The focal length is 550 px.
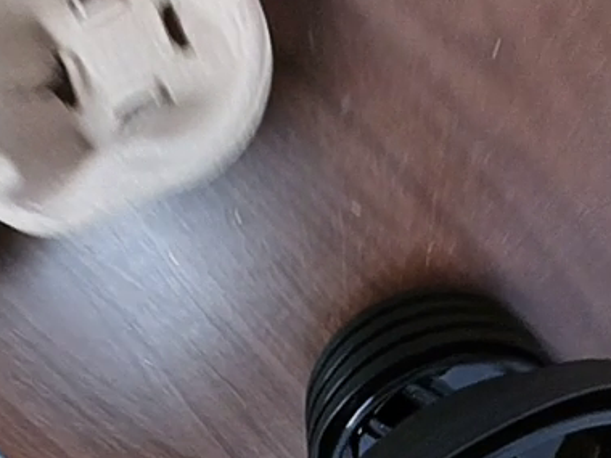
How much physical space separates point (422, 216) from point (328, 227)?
0.033m

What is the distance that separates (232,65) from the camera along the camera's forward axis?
14.3 centimetres

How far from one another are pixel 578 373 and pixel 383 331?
0.312 ft

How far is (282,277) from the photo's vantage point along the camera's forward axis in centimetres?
19.7

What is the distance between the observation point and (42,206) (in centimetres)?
15.1

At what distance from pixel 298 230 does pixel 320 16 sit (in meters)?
0.076

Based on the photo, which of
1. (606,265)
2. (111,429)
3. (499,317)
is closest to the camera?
(499,317)

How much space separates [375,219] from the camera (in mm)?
192

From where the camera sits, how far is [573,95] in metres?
0.180

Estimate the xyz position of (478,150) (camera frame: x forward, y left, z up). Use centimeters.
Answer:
(18.6, -6.1, 2.9)

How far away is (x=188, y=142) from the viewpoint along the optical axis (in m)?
0.146

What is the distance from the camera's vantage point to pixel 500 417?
72 millimetres

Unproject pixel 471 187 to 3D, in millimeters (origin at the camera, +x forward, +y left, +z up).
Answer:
(188, -59, 16)

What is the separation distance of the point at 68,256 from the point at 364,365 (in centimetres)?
12.0

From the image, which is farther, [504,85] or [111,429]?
[111,429]

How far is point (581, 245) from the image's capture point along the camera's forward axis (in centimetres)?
19.1

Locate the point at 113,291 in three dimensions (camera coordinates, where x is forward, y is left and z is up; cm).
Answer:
(20.1, 7.4, -2.3)

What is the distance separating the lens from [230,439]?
0.697 feet

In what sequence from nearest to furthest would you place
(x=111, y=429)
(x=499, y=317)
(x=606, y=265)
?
(x=499, y=317), (x=606, y=265), (x=111, y=429)

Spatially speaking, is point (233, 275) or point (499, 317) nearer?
point (499, 317)

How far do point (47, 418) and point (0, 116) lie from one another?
0.136 m

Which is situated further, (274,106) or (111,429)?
(111,429)
